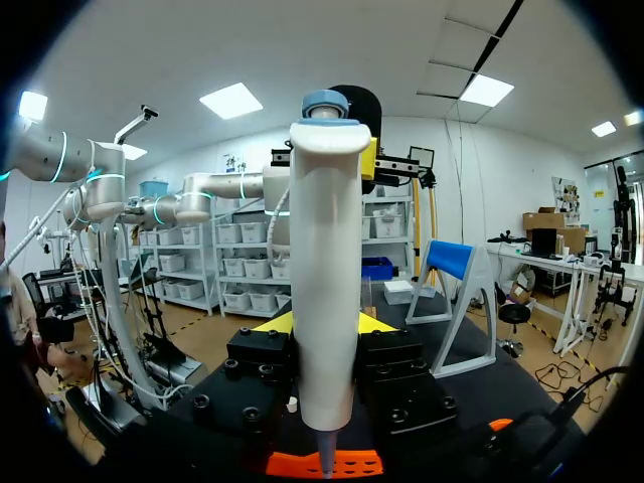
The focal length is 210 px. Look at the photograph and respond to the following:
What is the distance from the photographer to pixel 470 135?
2400 millimetres

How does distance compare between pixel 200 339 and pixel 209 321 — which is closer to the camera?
pixel 200 339

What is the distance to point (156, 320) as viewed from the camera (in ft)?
6.640

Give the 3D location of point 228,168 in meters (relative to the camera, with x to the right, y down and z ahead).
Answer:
(-1.502, -1.024, 2.934)

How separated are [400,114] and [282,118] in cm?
165.5

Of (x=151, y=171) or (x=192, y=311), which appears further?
(x=151, y=171)

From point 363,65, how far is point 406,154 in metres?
1.340

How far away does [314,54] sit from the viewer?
141.1cm

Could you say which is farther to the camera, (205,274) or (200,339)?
(205,274)

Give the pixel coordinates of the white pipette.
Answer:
(328, 282)

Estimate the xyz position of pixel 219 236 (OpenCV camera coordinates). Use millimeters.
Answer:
(-1318, 28, 2408)

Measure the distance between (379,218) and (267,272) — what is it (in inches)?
54.63

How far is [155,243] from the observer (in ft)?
8.542

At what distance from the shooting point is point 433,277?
6.961 ft

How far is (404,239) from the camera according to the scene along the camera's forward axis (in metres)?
2.082

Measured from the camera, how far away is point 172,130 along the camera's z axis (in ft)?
7.468

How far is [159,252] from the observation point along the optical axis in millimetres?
2855

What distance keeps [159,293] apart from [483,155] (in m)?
5.638
